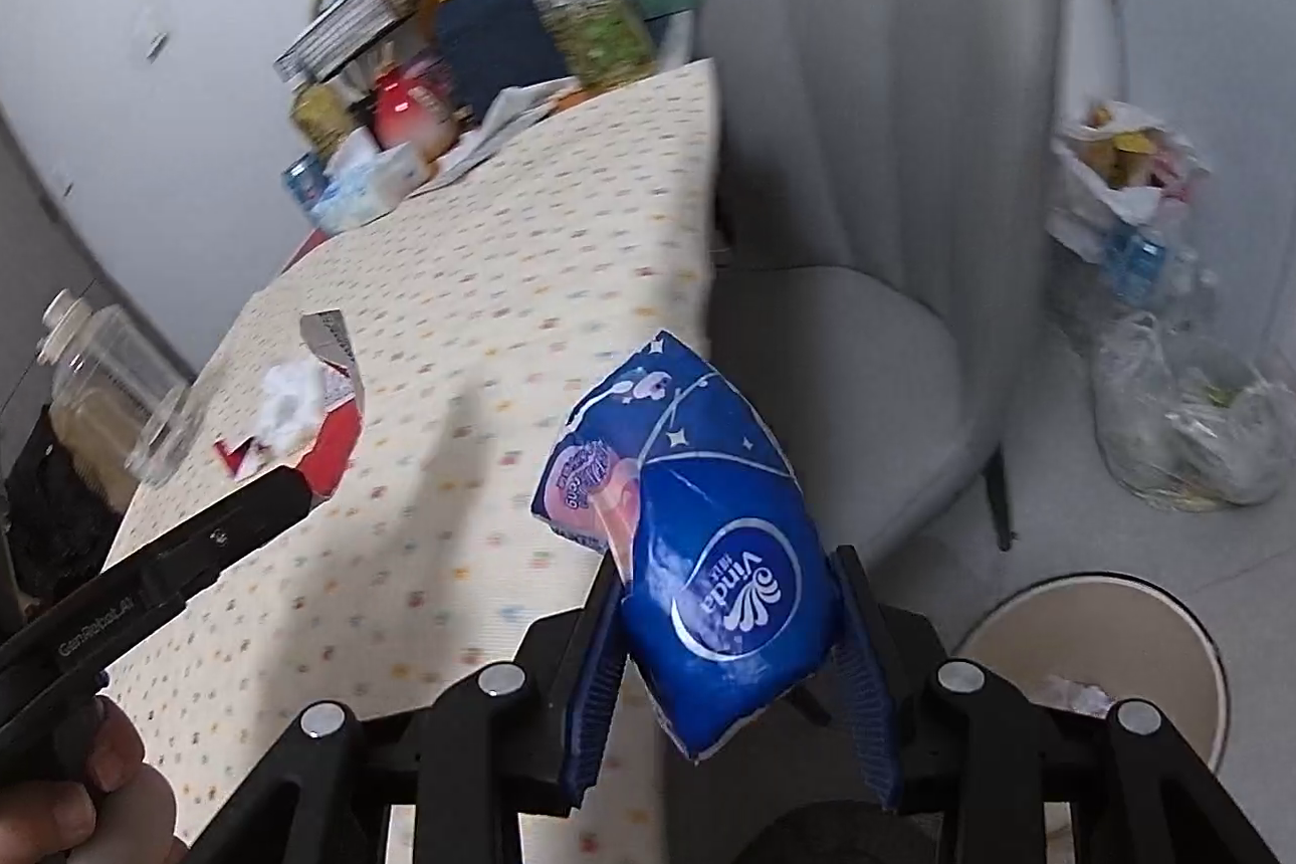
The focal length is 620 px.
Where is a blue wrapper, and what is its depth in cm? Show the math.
Pixel: (666, 475)
Edges: (624, 579), (792, 475)
Size in the image = √((792 − 624)² + (579 − 475)²) = 198 px
Real size ≈ 3.6 cm
Distance = focal length × real size / size in the image = 620 × 3.6 / 198 = 11.3 cm
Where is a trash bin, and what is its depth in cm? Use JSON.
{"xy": [1113, 634], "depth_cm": 45.1}
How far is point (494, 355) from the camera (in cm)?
31.3
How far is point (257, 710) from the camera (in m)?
0.207
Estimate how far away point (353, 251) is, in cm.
57.0
